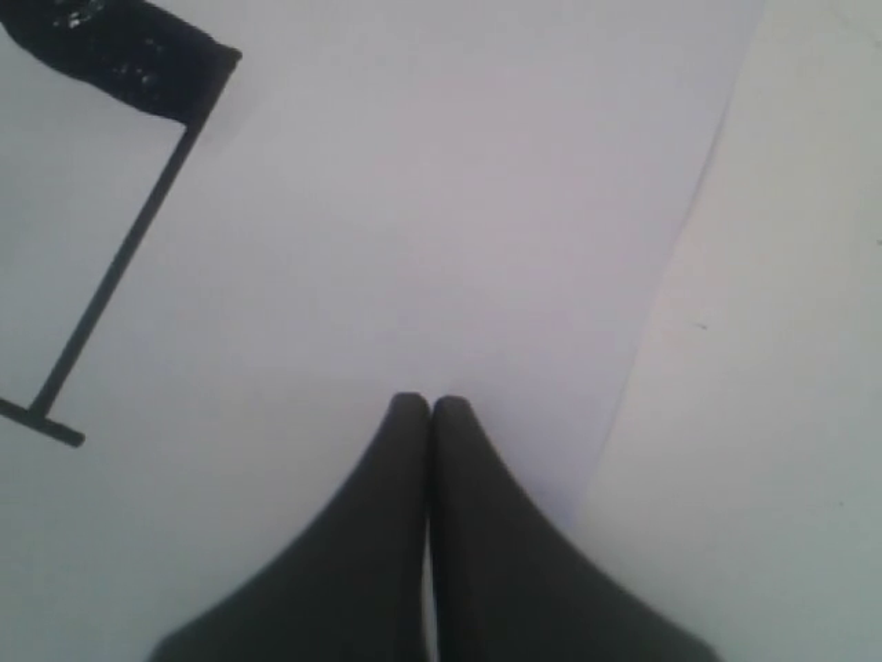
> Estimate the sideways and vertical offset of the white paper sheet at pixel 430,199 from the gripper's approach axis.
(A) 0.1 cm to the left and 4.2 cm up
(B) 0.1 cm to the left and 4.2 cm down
(A)
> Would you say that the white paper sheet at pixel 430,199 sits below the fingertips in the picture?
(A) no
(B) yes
(A)
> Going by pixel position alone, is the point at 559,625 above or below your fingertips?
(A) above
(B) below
(B)
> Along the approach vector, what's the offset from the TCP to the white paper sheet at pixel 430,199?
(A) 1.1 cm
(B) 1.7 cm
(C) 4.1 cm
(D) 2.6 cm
(C)
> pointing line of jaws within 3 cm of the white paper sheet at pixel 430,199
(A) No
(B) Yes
(A)
